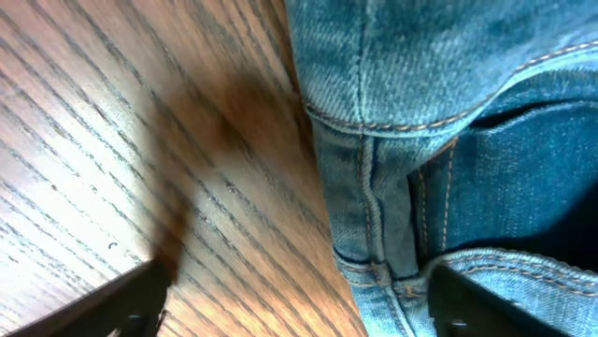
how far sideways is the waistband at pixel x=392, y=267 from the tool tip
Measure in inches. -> 1.1 inches right
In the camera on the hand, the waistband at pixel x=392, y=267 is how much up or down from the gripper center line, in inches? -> 0.3 inches up
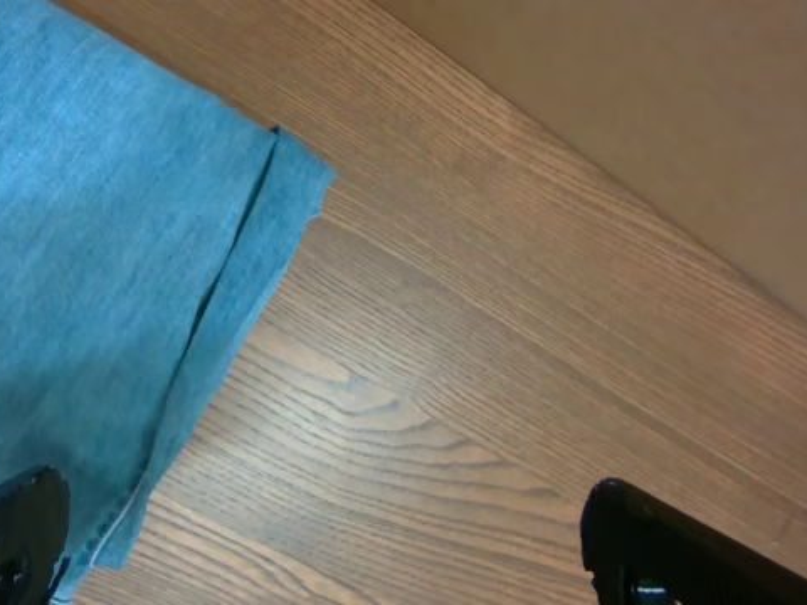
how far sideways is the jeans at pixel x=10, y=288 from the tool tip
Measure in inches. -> 6.6 inches left
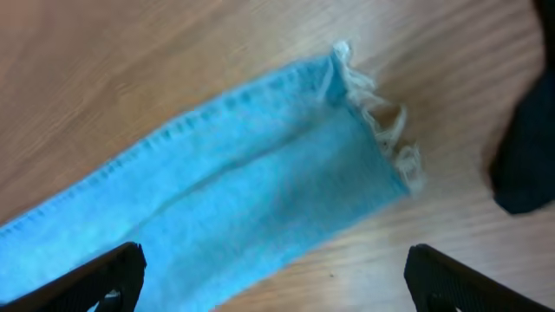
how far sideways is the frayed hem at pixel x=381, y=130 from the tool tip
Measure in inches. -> 3.1 inches right
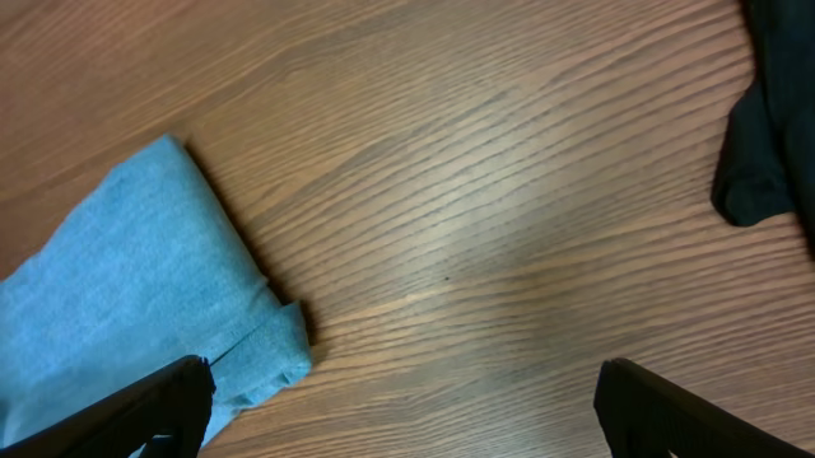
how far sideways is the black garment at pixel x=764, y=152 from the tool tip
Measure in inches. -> 8.6 inches right
